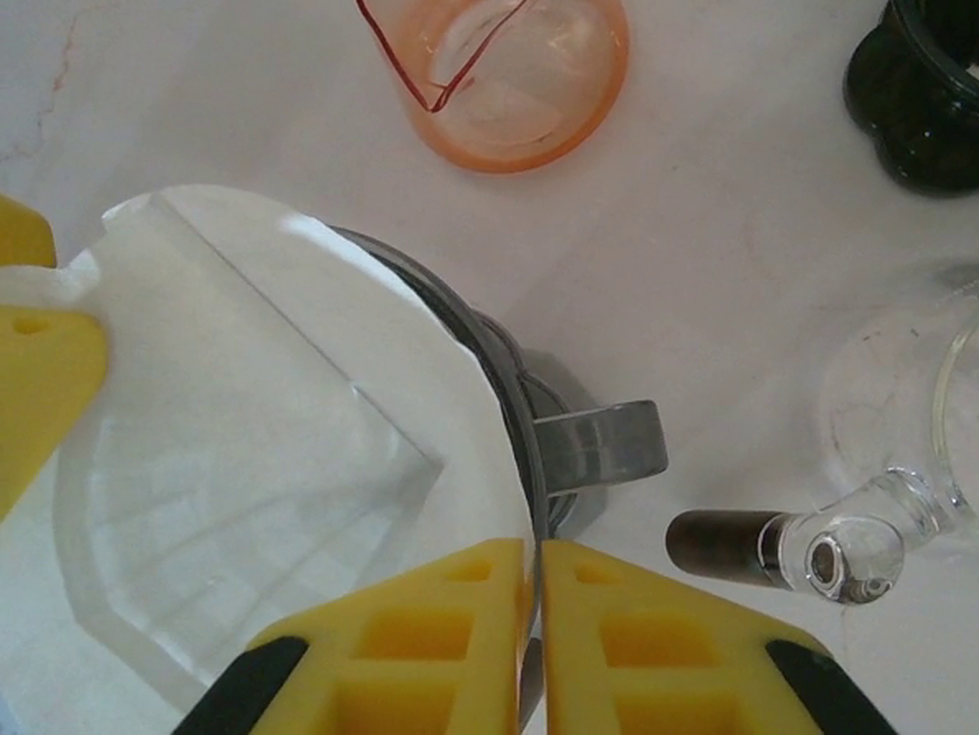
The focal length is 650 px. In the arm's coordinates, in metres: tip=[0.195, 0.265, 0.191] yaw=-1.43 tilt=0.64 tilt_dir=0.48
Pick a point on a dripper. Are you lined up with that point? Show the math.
Dripper: at (602, 447)
Where the gripper would land if lowered straight down: (635, 476)
Offset right in the image ≈ 0.006 m, ignoring height (the point only appears left of the landing spot because of the viewpoint)
Offset up in the image ≈ 0.017 m
Image right, in the arm's axes = (cos(yaw), sin(yaw)) = (cos(-1.43), sin(-1.43)) = (0.140, -0.990)
Image up, in the arm's axes = (-sin(yaw), cos(yaw)) = (0.990, 0.140)
Move = offset right * image right + offset up * image up = 0.006 * (0.140, -0.990) + 0.017 * (0.990, 0.140) = (0.018, -0.004) m
Target = tip + move = (0.195, 0.265) + (0.018, -0.004) = (0.213, 0.261) m
Distance to move = sqrt(0.018^2 + (-0.004)^2) = 0.018 m
Lined up (within 0.02 m)? 0.018 < 0.02, so yes
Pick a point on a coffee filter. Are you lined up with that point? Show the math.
Coffee filter: at (248, 439)
Where the gripper would land if lowered straight down: (635, 476)
Offset right in the image ≈ -0.065 m
Offset up in the image ≈ 0.017 m
Image right, in the arm's axes = (cos(yaw), sin(yaw)) = (cos(-1.43), sin(-1.43)) = (0.140, -0.990)
Image up, in the arm's axes = (-sin(yaw), cos(yaw)) = (0.990, 0.140)
Move = offset right * image right + offset up * image up = -0.065 * (0.140, -0.990) + 0.017 * (0.990, 0.140) = (0.008, 0.067) m
Target = tip + move = (0.195, 0.265) + (0.008, 0.067) = (0.203, 0.332) m
Distance to move = sqrt(0.008^2 + 0.067^2) = 0.067 m
Lined up (within 0.02 m)? 0.067 >= 0.02, so no
